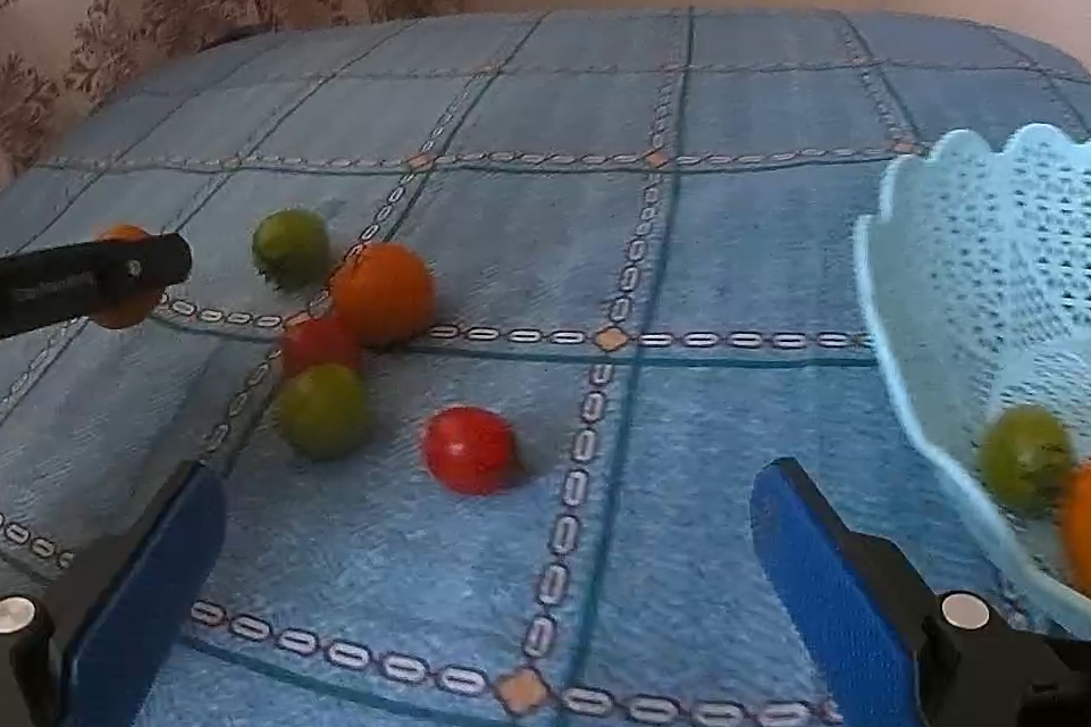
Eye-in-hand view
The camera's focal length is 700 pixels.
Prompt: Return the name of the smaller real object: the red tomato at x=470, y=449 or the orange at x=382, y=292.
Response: The red tomato.

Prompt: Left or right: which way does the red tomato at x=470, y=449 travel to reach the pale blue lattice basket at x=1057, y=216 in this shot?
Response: Right.

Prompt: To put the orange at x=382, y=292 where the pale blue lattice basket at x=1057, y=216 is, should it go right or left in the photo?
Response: Right.

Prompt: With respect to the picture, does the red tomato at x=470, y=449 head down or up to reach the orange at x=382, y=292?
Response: Up.

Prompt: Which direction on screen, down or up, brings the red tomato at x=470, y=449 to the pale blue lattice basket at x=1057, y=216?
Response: Up.

